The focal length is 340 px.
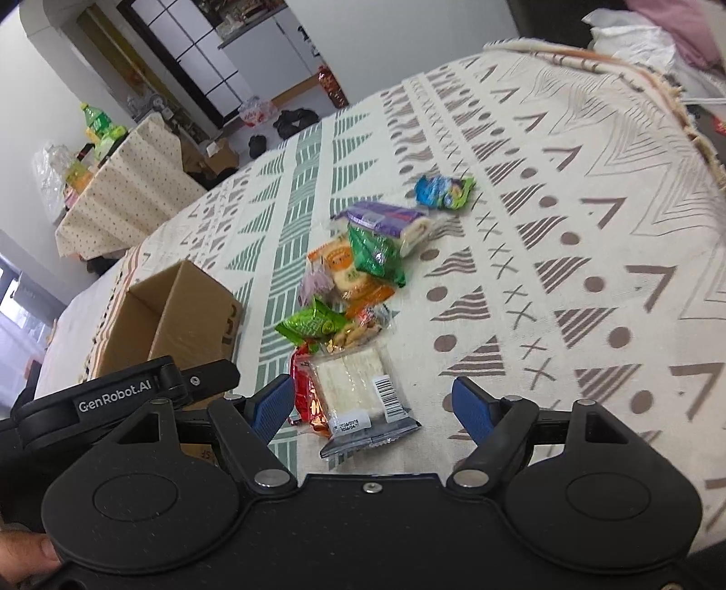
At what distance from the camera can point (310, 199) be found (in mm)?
444

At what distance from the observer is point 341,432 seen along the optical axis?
202mm

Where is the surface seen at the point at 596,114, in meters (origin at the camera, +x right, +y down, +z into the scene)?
(0.234, -0.191, 0.255)

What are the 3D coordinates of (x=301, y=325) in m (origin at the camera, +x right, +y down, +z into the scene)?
(-0.057, 0.022, 0.272)

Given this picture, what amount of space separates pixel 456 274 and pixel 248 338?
223 mm

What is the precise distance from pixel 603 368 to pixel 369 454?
0.555 ft

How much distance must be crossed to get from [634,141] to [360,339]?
0.32 metres

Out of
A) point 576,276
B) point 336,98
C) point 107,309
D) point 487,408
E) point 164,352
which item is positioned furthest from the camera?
point 336,98

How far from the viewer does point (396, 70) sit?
4.182 feet

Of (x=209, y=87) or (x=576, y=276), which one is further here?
(x=209, y=87)

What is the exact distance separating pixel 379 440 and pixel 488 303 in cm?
12.5

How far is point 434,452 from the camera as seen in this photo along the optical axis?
0.663 ft

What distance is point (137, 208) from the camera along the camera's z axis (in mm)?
835

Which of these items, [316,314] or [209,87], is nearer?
[316,314]

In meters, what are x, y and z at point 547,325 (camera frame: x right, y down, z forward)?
(0.120, 0.018, 0.208)

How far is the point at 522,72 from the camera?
36.4 centimetres

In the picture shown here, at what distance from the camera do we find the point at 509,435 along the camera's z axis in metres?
0.07

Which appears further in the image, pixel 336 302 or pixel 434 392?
pixel 336 302

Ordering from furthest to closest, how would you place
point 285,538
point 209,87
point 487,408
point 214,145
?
point 209,87, point 214,145, point 487,408, point 285,538

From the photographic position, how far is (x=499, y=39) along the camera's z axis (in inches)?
43.80

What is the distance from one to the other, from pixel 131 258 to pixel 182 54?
2.85 metres

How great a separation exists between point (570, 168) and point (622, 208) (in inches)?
2.76

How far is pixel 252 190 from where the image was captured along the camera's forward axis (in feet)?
1.88
